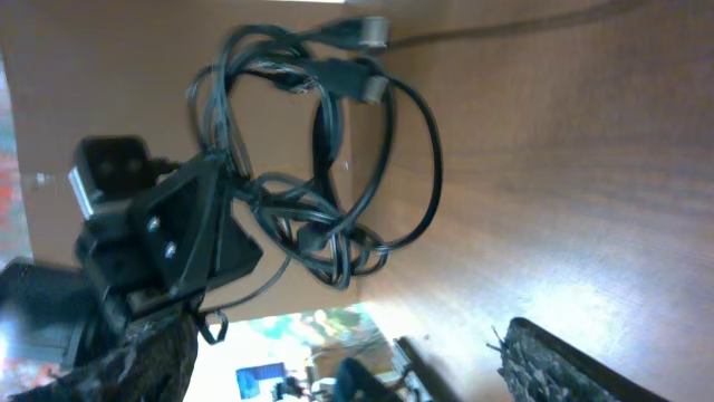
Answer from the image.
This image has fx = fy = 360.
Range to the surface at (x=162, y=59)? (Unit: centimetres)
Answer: Around 84.5 cm.
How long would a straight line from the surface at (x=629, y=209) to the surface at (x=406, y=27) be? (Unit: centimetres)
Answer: I get 45.0 cm.
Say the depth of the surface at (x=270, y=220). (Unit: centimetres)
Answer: 20.3 cm, roughly.
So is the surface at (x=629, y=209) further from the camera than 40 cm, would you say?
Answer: Nope
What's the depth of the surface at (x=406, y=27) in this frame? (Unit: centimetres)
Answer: It's roughly 57.9 cm from the lens.
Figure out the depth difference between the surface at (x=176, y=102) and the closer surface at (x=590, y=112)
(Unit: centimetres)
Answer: Close to 59.3 cm.
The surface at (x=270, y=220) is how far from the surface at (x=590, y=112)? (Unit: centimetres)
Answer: About 24.6 cm, straight-line.
